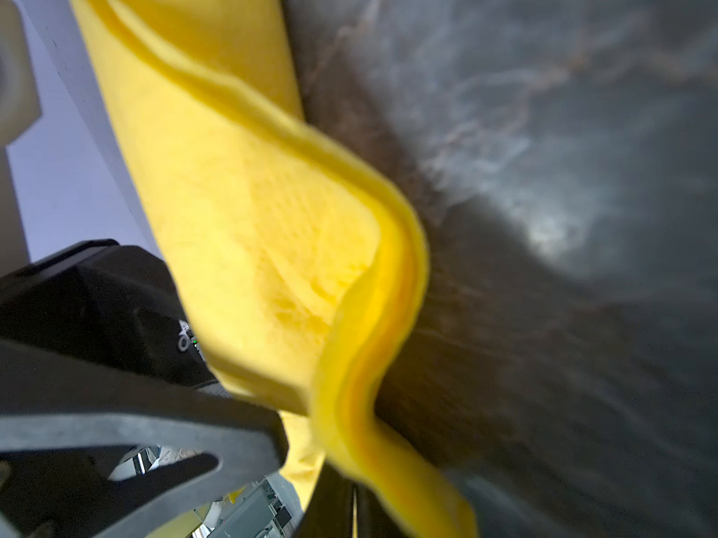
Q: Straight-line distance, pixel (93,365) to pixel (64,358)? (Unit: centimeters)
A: roughly 0.7 centimetres
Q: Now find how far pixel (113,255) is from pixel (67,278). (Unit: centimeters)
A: About 1.4 centimetres apart.
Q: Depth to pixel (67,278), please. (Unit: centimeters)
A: I'd estimate 9.8 centimetres.
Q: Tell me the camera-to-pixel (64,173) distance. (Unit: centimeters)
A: Estimated at 45.1 centimetres.
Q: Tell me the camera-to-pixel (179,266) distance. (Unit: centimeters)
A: Approximately 6.6 centimetres.
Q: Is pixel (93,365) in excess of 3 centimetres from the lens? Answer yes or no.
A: Yes.
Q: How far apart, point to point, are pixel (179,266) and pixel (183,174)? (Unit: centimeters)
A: Roughly 2.2 centimetres.
